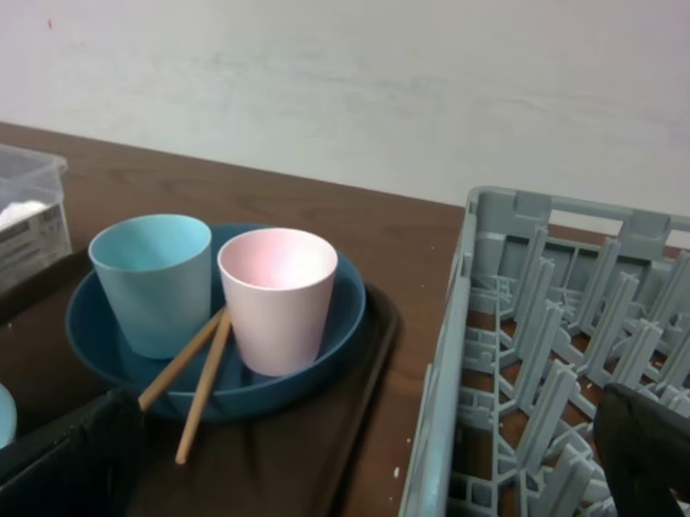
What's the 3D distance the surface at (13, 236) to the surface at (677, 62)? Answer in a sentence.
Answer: The direct distance between the surface at (13, 236) and the surface at (677, 62) works out to 0.624 m.
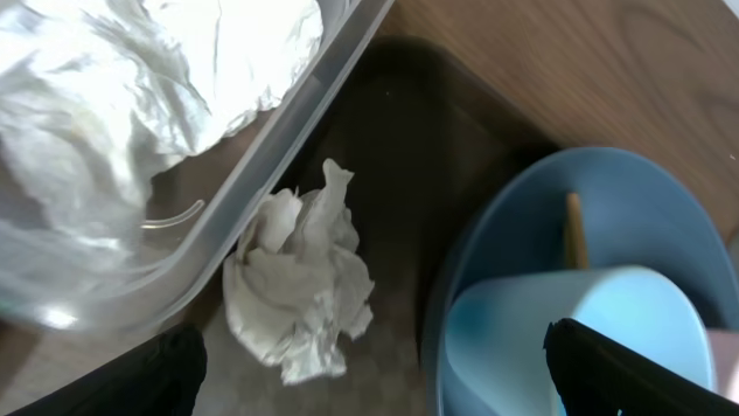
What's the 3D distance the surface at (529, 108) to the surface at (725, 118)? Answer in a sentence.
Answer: The direct distance between the surface at (529, 108) and the surface at (725, 118) works out to 0.208 m.
